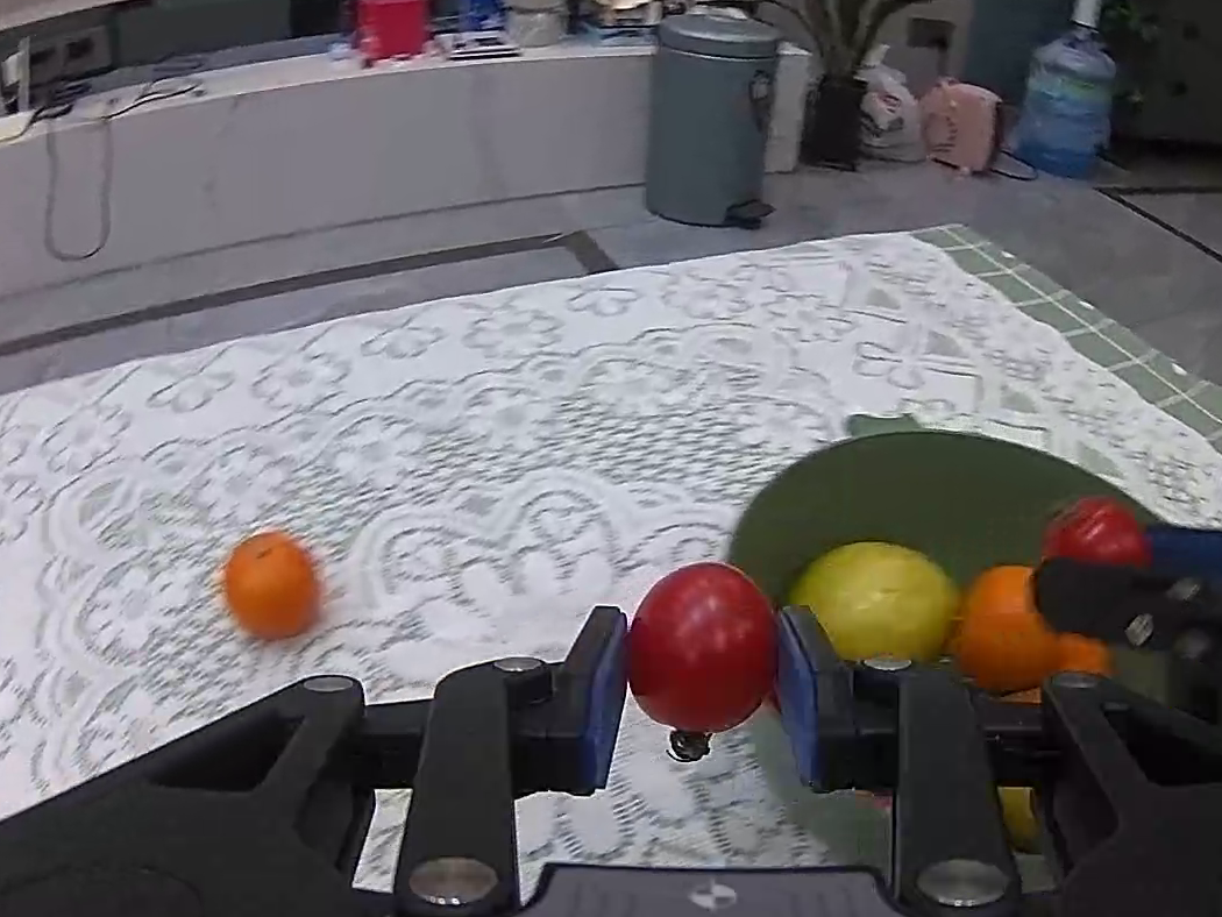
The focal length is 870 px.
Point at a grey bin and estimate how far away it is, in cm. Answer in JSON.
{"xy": [716, 68], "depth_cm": 155.6}
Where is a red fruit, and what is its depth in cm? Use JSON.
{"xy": [703, 634], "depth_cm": 14.3}
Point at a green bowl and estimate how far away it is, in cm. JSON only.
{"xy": [961, 498], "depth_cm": 35.6}
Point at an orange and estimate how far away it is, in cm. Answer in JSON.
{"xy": [270, 577], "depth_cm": 31.0}
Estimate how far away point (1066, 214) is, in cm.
210.6
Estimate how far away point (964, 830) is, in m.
0.067
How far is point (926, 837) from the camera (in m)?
0.067
